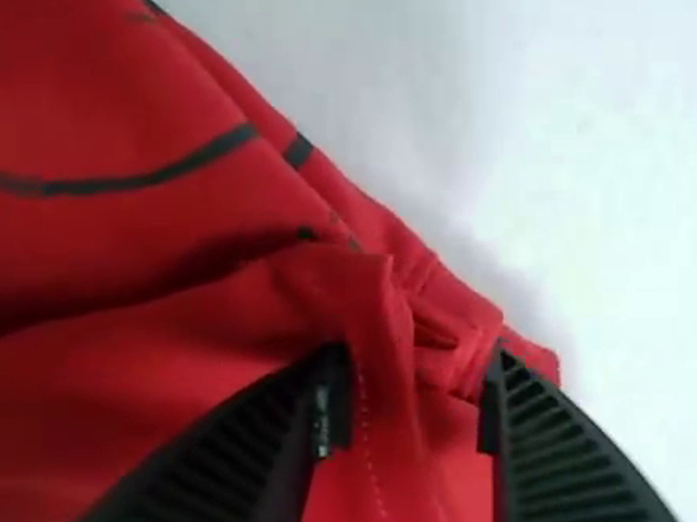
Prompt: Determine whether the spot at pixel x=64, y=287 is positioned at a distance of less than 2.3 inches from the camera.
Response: no

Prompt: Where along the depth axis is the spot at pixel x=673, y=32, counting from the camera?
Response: Maybe 14.4 centimetres.

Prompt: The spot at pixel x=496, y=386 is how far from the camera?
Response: About 11.7 centimetres.

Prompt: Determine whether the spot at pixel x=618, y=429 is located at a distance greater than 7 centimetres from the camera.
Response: yes

